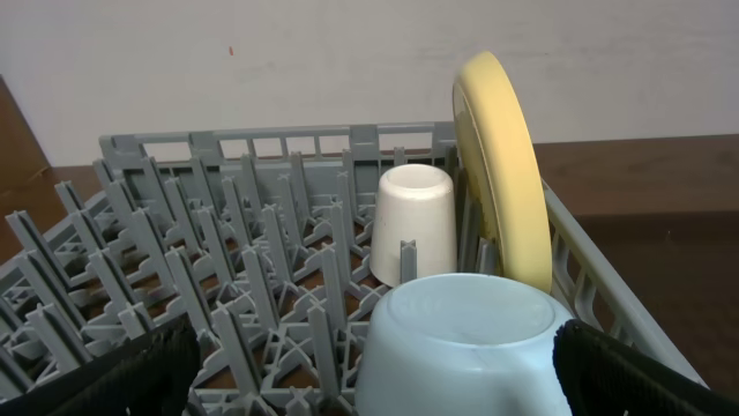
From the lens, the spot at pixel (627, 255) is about 0.358 m away.
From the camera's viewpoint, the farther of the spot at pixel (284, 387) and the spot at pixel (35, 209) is the spot at pixel (35, 209).
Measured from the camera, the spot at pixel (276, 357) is 0.264 m away.
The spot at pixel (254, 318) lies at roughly 0.297 m from the camera.
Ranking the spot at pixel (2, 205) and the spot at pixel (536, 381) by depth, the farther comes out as the spot at pixel (2, 205).
